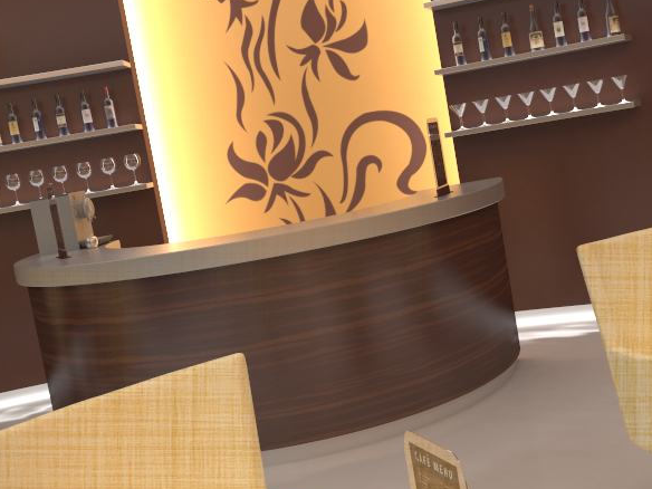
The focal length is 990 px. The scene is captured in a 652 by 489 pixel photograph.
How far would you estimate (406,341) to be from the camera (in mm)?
4859

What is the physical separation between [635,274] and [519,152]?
334cm

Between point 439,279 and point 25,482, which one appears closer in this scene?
point 25,482

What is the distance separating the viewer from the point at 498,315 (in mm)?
5388

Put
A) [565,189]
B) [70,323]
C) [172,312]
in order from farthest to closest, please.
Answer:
[565,189] > [70,323] > [172,312]

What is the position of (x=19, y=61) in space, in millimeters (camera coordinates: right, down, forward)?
(-2174, -1298, 7122)

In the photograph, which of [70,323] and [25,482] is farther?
[70,323]

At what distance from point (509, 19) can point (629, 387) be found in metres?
4.01

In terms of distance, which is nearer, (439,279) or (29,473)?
(29,473)

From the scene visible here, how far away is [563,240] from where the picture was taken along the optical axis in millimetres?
6671

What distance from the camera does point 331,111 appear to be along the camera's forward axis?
25.3ft

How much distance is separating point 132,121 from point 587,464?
4400 mm

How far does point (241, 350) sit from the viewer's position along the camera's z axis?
4.69 metres

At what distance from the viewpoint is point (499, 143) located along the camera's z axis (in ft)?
22.1

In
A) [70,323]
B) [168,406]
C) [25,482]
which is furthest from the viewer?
[70,323]

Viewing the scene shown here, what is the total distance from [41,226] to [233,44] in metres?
2.52

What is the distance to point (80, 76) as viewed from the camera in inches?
282

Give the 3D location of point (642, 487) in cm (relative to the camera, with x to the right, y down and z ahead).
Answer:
(120, 92, 370)

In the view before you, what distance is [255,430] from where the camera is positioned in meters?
2.39

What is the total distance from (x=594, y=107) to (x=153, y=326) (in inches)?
127

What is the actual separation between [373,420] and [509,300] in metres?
1.28

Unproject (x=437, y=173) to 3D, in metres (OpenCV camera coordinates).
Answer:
(0.59, -0.38, 5.22)

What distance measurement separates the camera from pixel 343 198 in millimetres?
7799
